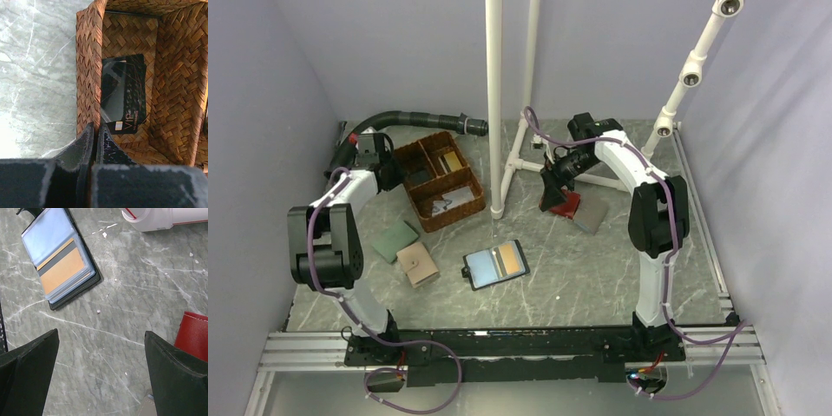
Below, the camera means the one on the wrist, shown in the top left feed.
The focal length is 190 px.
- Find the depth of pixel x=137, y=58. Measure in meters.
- ~0.211m
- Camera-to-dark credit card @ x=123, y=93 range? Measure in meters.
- ~0.212m
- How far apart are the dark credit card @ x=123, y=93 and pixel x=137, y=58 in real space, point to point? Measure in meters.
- ~0.042m
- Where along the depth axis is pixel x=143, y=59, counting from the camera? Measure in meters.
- ~0.213m
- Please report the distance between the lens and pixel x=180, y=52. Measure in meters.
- ~0.177m
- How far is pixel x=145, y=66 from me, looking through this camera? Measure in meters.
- ~0.215m
